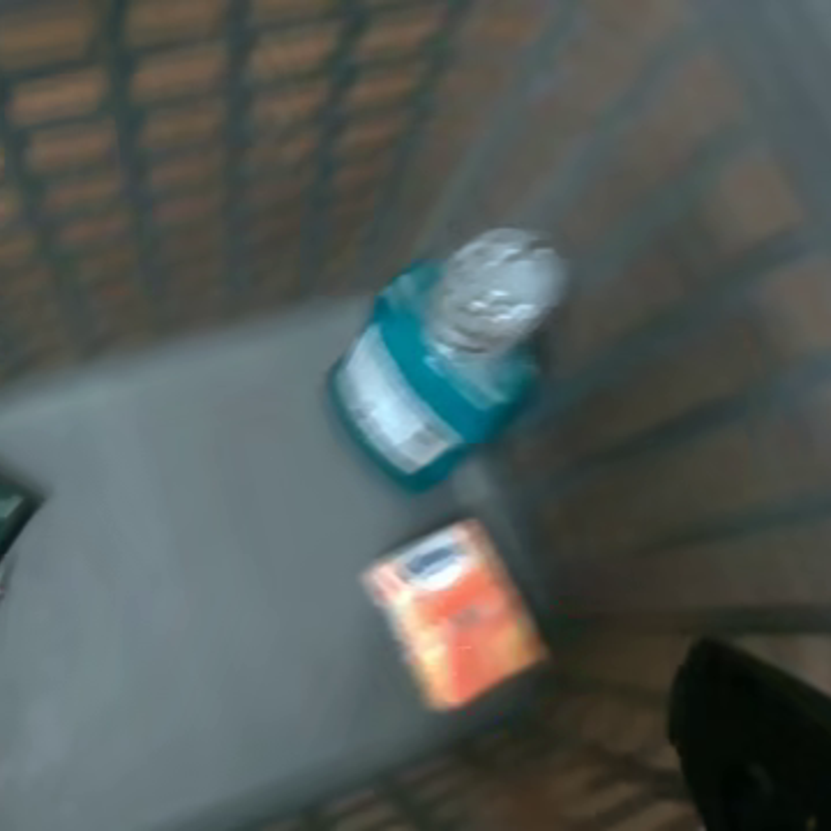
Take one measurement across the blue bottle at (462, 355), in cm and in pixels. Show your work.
True size ≈ 6.7 cm
Edges: (390, 283), (519, 412)
Apparent size = √((519 − 390)² + (412 − 283)²) = 182 px
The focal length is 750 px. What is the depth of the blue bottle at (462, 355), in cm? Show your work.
Depth = focal length × true size ÷ apparent size = 750 × 6.7 ÷ 182 = 27.6 cm
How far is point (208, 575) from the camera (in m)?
0.363
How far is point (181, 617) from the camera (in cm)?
35.6
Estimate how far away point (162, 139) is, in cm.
24.8
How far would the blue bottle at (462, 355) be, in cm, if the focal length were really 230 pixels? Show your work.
Depth = focal length × true size ÷ apparent size = 230 × 6.7 ÷ 182 = 8.5 cm
